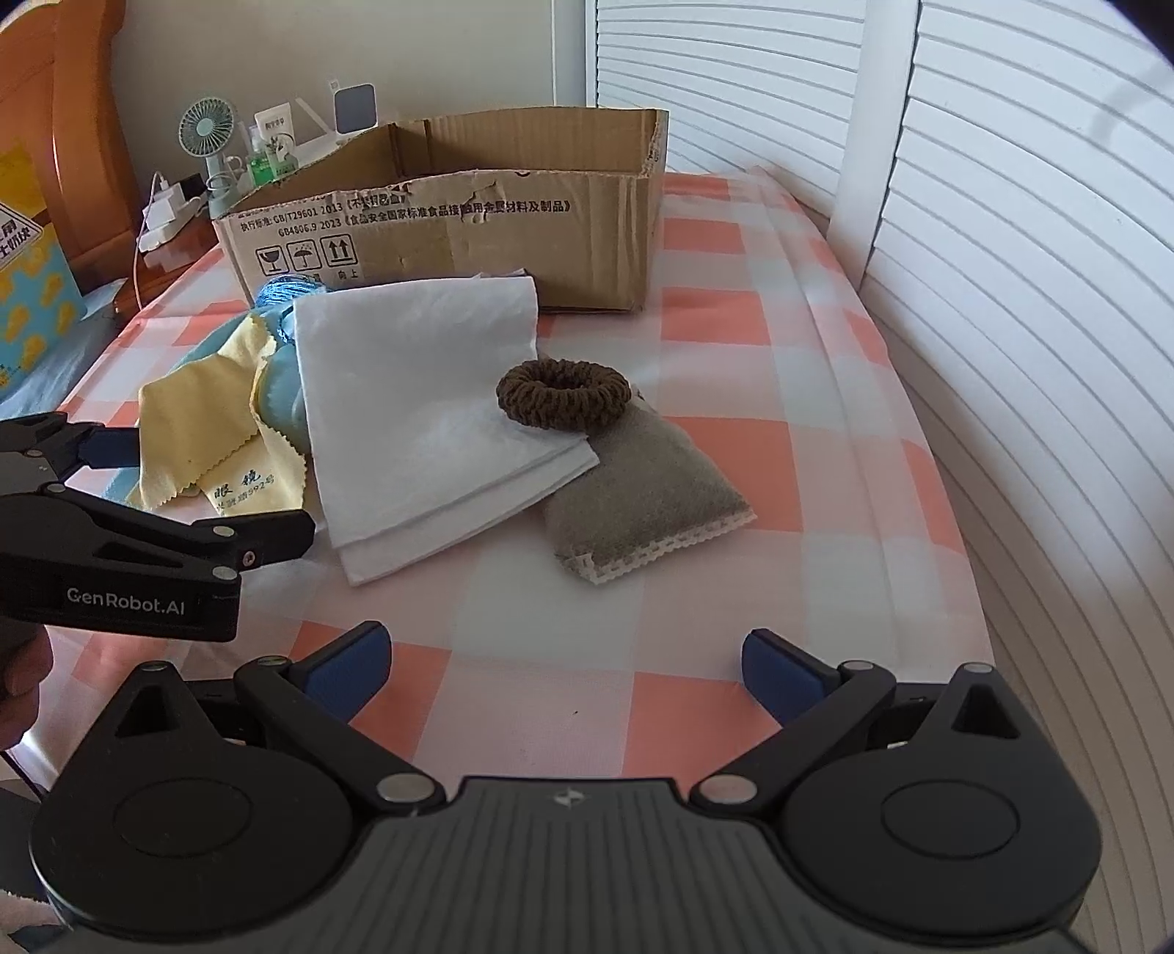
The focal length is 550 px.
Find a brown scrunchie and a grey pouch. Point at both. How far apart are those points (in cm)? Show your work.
Brown scrunchie: at (564, 395), depth ≈ 18.2 cm
Grey pouch: at (654, 494), depth ≈ 17.6 cm
Difference across the image ≈ 4.4 cm
Depth difference = 18.2 - 17.6 = 0.6 cm
Total distance = √(difference across the image² + depth difference²) = √(4.4² + 0.6²) = 4.4 cm
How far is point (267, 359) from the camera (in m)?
0.190
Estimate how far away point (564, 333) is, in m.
0.265
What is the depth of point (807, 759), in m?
0.066
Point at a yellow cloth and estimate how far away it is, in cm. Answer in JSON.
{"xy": [205, 435], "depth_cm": 20.8}
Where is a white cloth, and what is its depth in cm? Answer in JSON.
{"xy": [422, 461], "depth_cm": 19.1}
